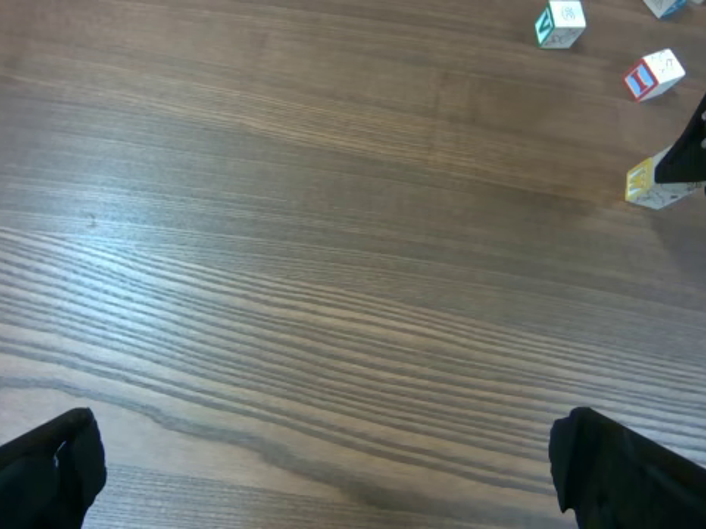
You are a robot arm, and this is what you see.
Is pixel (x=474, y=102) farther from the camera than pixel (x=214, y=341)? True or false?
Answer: true
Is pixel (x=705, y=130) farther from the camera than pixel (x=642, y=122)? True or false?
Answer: false
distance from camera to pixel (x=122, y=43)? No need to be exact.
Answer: around 410 millimetres
